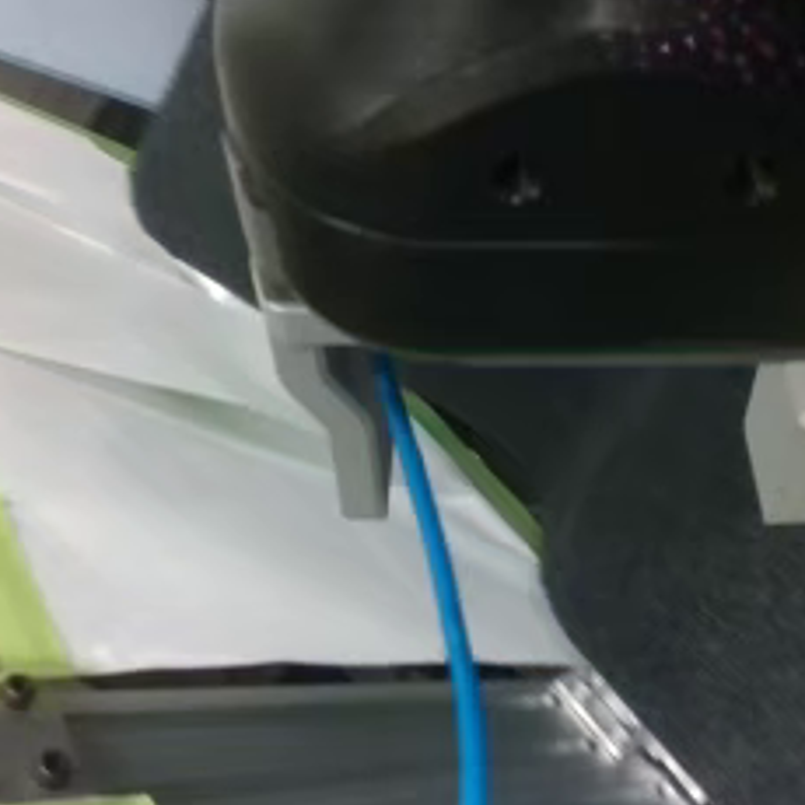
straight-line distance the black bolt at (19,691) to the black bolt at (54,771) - 30mm.
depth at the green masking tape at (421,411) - 811mm.
